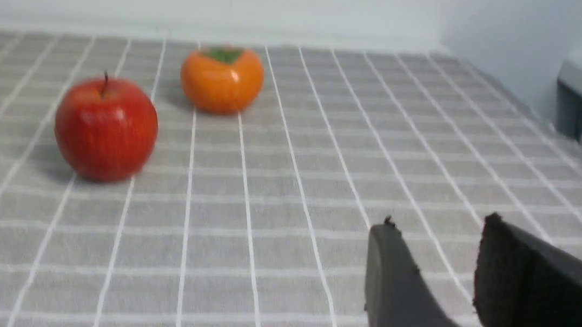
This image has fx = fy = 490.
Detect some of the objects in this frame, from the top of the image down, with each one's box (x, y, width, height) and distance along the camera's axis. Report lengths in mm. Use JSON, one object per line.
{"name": "orange persimmon", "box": [181, 46, 83, 68], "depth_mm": 490}
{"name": "red apple", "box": [55, 73, 103, 109], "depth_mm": 372}

